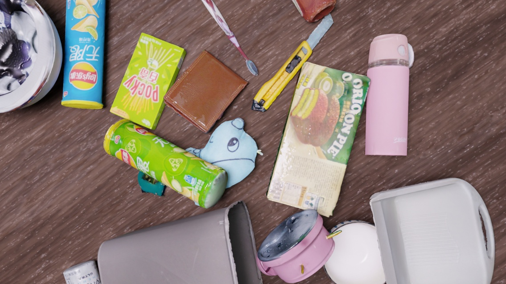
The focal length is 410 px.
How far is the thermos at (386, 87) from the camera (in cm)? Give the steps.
Opposite edges: (392, 33), (384, 155)
True size across the view: about 20.5 cm
Size in pixels = sqrt((392 - 384)^2 + (155 - 33)^2) = 122 px
Distance = focal length * true size / size in pixels = 410 * 20.5 / 122 = 68.9 cm
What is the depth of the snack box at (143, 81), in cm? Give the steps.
Opposite edges: (164, 40), (132, 121)
True size across the view: about 15.8 cm
Size in pixels = sqrt((164 - 132)^2 + (121 - 40)^2) = 87 px
Distance = focal length * true size / size in pixels = 410 * 15.8 / 87 = 74.5 cm
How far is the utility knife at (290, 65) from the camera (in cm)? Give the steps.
Opposite edges: (331, 14), (254, 110)
True size across the view: about 21.8 cm
Size in pixels = sqrt((331 - 254)^2 + (110 - 14)^2) = 123 px
Distance = focal length * true size / size in pixels = 410 * 21.8 / 123 = 72.7 cm
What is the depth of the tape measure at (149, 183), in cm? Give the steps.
Opposite edges: (137, 179), (164, 194)
True size across the view: about 5.5 cm
Size in pixels = sqrt((164 - 137)^2 + (194 - 179)^2) = 31 px
Distance = focal length * true size / size in pixels = 410 * 5.5 / 31 = 72.7 cm
